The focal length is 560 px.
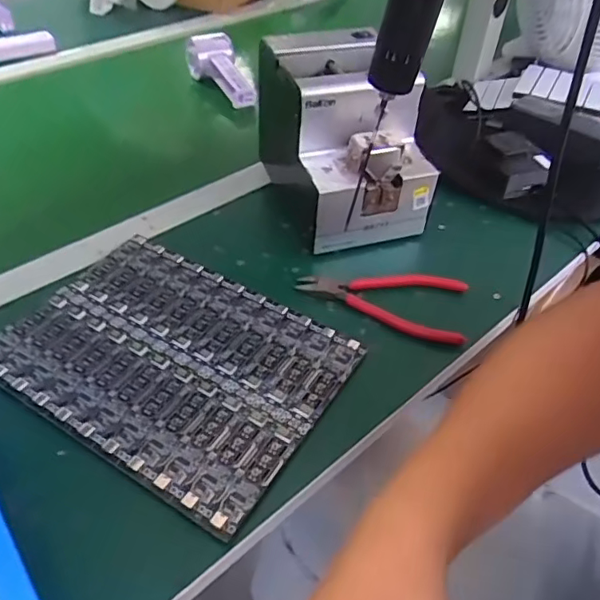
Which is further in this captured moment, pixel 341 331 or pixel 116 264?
pixel 116 264

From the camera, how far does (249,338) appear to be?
0.46m

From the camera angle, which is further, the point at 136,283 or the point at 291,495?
the point at 136,283

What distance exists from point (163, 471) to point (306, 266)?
245 mm

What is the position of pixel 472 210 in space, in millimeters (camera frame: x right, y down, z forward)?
(191, -99, 617)

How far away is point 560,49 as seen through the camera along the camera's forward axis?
0.81 metres

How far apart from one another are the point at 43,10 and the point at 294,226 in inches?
37.18

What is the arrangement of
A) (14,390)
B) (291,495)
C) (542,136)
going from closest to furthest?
(291,495) < (14,390) < (542,136)

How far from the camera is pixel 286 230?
585 millimetres

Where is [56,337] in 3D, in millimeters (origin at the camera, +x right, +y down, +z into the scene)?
(-199, 31, 455)

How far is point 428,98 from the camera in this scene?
701mm

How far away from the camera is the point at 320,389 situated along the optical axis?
42.9cm

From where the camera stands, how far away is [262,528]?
1.179 feet

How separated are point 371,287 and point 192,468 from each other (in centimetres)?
23.4

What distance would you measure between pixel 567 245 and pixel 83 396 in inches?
19.03

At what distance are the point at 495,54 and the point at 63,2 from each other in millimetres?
851

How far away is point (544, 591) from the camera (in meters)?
0.43

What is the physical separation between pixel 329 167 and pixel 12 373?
1.045 ft

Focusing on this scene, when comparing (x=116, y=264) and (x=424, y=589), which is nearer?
(x=424, y=589)

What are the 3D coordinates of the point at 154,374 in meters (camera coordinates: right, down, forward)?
(-0.113, 0.058, 0.433)

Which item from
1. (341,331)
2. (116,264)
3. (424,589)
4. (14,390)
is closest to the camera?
(424,589)

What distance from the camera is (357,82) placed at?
49.8cm

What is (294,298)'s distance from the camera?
1.648ft
